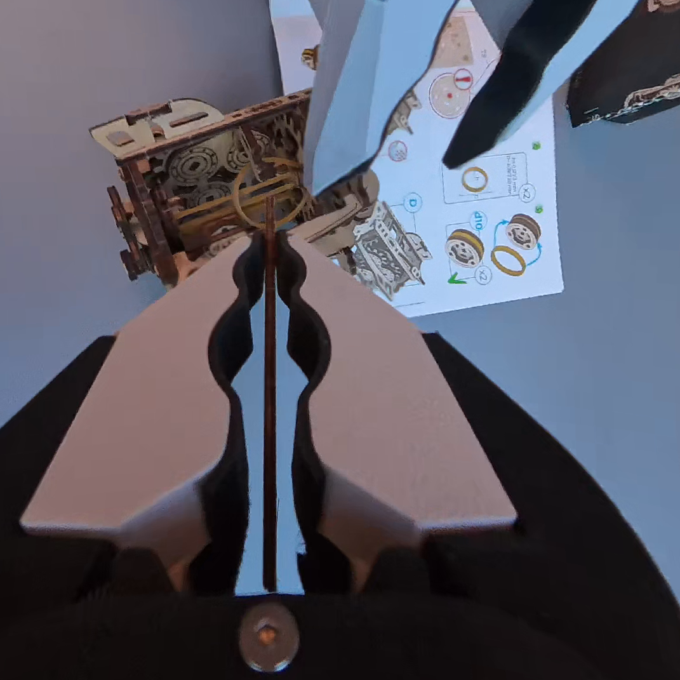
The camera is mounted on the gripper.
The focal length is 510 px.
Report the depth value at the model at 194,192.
Around 17.3 cm.
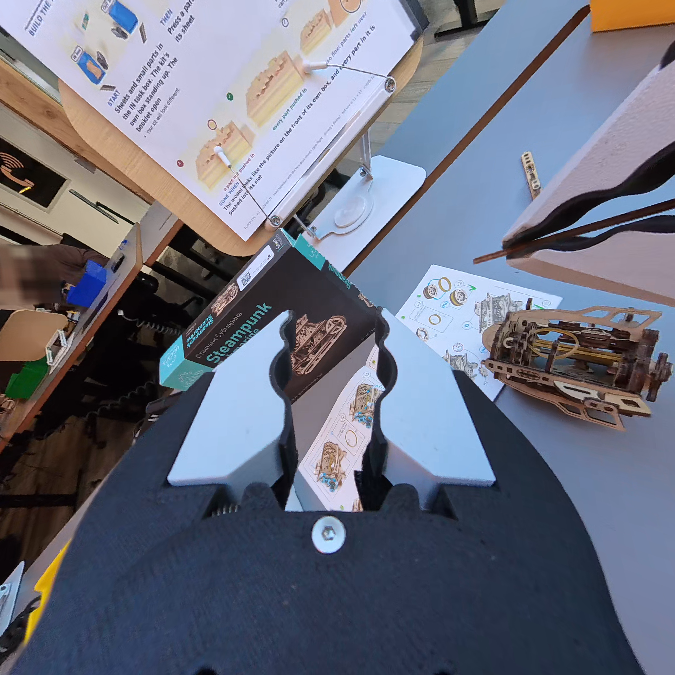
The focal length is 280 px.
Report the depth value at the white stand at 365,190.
Around 48.3 cm.
